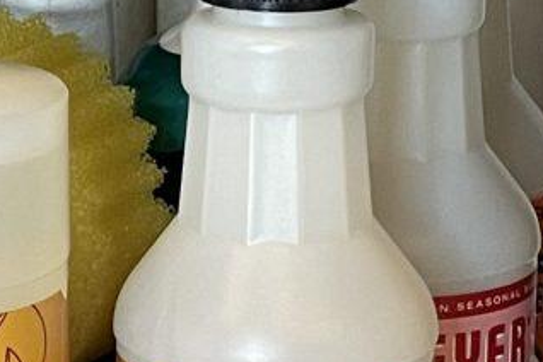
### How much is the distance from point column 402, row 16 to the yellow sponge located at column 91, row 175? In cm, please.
9.6

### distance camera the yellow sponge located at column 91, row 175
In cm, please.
85.4

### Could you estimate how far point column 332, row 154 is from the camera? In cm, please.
74.9

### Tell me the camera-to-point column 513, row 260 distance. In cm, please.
82.8

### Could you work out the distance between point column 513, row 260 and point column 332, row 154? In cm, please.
9.9

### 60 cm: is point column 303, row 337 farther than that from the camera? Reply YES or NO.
YES.

